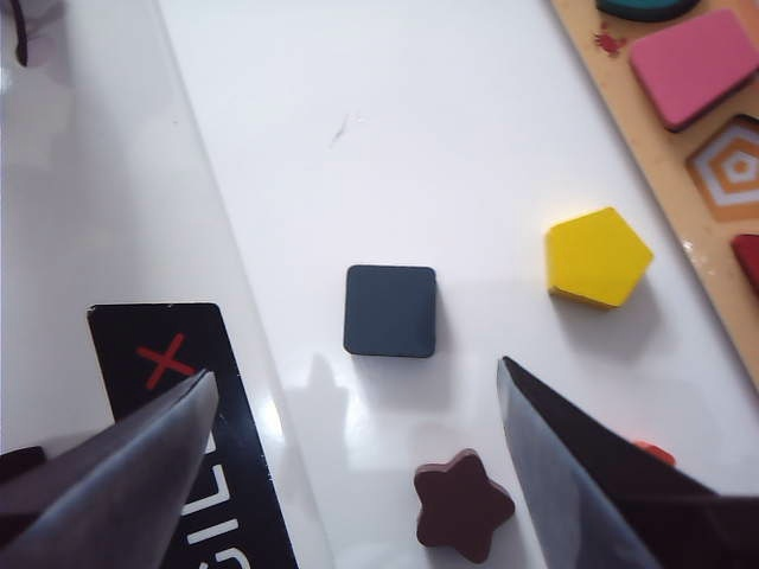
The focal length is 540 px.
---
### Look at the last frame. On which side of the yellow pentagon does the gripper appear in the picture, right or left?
left

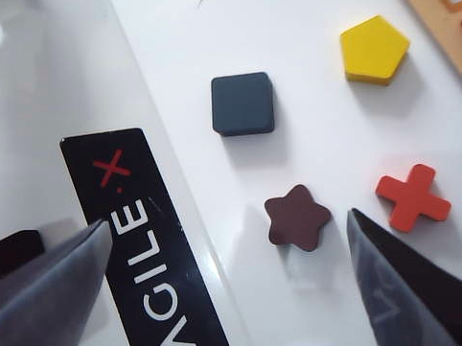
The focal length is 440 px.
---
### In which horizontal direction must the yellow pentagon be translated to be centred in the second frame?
left

